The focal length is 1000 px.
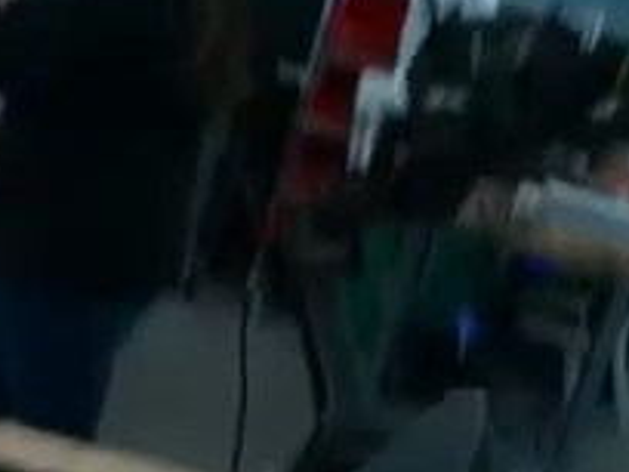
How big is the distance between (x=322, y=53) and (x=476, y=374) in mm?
1676

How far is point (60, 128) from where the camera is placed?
1534mm

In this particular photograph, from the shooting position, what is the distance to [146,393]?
2994 millimetres

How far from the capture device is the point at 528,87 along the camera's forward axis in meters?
0.637

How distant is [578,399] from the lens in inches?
94.71

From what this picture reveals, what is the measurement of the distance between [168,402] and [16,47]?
1.638 metres

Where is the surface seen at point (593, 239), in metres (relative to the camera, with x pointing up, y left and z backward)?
(-0.006, -0.661, -2.301)

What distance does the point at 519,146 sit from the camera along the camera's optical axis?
67.6 centimetres

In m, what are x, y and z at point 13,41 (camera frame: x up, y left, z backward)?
(0.267, 0.405, -1.490)

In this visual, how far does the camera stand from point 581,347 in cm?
246.8

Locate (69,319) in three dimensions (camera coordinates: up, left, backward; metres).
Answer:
(-0.128, 0.361, -1.603)

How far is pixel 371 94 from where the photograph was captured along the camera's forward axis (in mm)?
2404

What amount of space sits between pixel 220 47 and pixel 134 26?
0.126m

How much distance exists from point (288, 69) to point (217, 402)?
139.6 centimetres

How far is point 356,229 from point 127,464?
311 millimetres

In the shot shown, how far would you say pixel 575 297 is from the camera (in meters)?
2.522

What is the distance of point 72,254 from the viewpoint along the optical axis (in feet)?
5.154

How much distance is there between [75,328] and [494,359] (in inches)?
50.69
